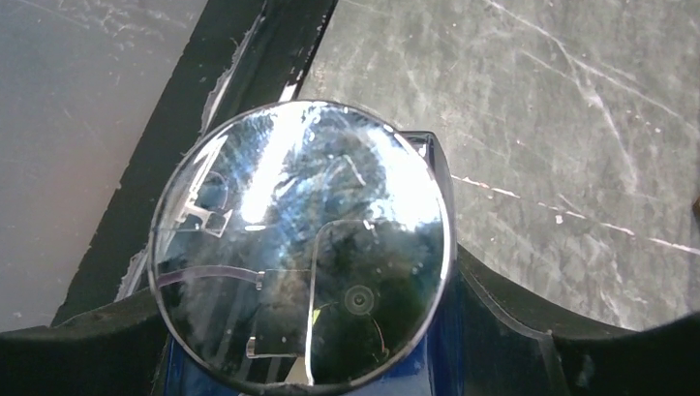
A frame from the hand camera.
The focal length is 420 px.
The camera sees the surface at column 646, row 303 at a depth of 0.33 m.
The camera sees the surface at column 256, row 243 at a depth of 0.08 m.
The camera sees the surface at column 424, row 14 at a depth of 0.41 m.
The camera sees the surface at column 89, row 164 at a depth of 0.39 m.
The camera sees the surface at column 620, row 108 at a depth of 0.37 m.
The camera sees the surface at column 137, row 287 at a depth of 0.36 m.
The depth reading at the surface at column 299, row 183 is 0.08 m.
